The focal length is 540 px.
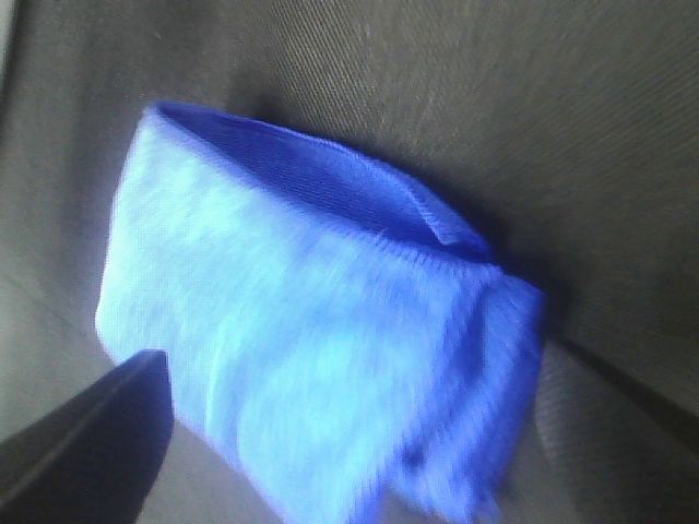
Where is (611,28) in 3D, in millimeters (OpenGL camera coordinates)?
(70, 57, -147)

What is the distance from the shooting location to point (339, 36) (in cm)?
20.5

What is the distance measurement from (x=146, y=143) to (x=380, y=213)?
0.113 meters

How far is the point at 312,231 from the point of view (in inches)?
7.49

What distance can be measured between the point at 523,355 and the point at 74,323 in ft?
0.953

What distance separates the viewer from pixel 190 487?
26.7 cm

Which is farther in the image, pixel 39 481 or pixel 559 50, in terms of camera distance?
pixel 559 50

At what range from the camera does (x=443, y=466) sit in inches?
6.53

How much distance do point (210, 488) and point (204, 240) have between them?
123 millimetres

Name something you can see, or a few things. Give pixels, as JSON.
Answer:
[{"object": "towel", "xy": [317, 361]}]

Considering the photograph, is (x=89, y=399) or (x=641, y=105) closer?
(x=89, y=399)

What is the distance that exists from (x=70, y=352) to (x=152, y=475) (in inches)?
10.95

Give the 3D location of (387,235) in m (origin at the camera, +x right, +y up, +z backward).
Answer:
(0.012, 0.003, -0.177)

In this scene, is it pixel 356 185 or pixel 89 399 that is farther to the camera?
pixel 356 185

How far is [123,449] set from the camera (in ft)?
0.318

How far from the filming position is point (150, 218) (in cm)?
23.1

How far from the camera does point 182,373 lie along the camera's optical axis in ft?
0.726

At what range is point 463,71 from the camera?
175 millimetres
